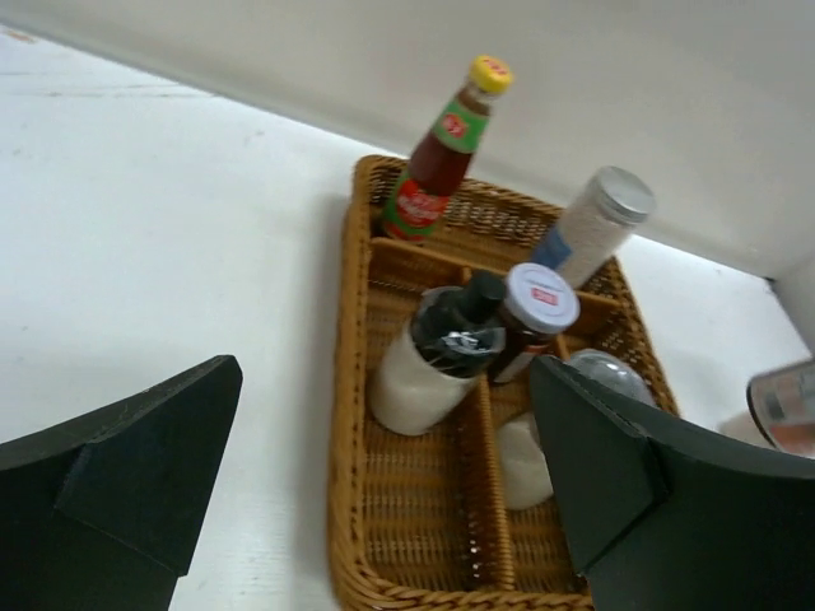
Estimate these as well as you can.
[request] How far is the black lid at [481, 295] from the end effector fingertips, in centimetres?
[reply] 14.7
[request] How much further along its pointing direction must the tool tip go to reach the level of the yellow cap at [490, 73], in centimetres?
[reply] 28.2
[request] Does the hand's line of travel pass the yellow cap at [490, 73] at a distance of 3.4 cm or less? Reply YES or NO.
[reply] NO
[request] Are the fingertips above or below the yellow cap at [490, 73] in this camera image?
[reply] below
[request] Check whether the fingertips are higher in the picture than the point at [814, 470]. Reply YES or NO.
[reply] YES
